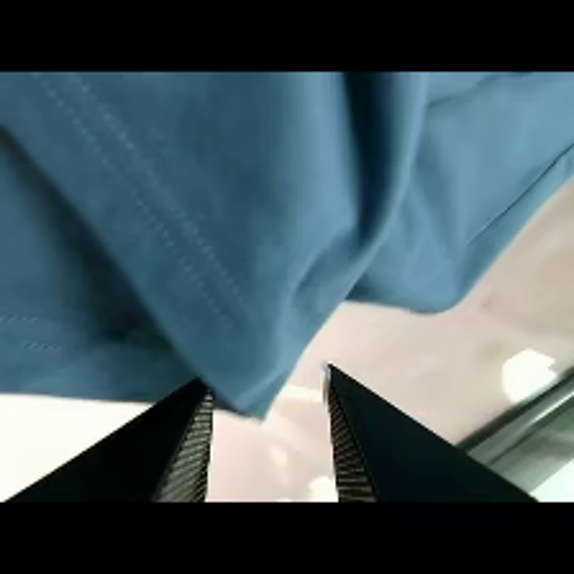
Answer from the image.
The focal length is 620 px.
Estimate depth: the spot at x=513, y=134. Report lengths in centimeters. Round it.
24cm from the camera.
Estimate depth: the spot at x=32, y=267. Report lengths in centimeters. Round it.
16cm from the camera.
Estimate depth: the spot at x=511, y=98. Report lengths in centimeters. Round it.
24cm from the camera.
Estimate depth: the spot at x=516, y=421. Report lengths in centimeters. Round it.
30cm from the camera.
